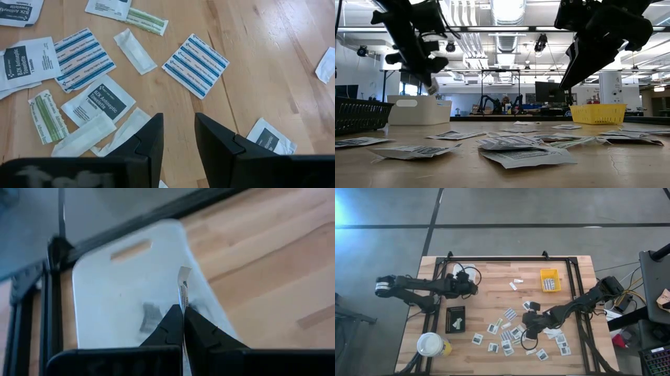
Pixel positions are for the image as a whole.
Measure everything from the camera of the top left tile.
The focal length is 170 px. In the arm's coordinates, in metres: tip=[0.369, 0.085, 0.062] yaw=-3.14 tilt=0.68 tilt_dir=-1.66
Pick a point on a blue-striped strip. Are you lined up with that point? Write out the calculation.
Blue-striped strip: at (195, 66)
Where the gripper would land if it went straight down: (171, 132)
Offset right in the picture ≈ 0.029 m
Offset up in the picture ≈ 0.078 m
Picture right, in the arm's axes = (cos(yaw), sin(yaw)) = (cos(-3.14), sin(-3.14)) = (-1.000, -0.002)
Picture up, in the arm's axes = (-sin(yaw), cos(yaw)) = (0.002, -1.000)
Move = offset right × picture right + offset up × picture up = 0.029 × (-1.000, -0.002) + 0.078 × (0.002, -1.000) = (-0.029, -0.078) m
Target = tip + move = (0.369, 0.085) + (-0.029, -0.078) = (0.340, 0.007) m
Distance to move = √((-0.029)² + (-0.078)²) = 0.083 m
Lined up (within 0.02 m)? 0.083 ≥ 0.02, so no
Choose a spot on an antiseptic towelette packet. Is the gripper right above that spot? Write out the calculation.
Antiseptic towelette packet: at (99, 102)
Where the gripper would land if it went straight down: (171, 132)
Offset right in the picture ≈ -0.075 m
Offset up in the picture ≈ 0.029 m
Picture right, in the arm's axes = (cos(yaw), sin(yaw)) = (cos(-3.14), sin(-3.14)) = (-1.000, -0.002)
Picture up, in the arm's axes = (-sin(yaw), cos(yaw)) = (0.002, -1.000)
Move = offset right × picture right + offset up × picture up = -0.075 × (-1.000, -0.002) + 0.029 × (0.002, -1.000) = (0.075, -0.029) m
Target = tip + move = (0.369, 0.085) + (0.075, -0.029) = (0.444, 0.056) m
Distance to move = √(0.075² + (-0.029)²) = 0.080 m
Lined up (within 0.02 m)? 0.080 ≥ 0.02, so no
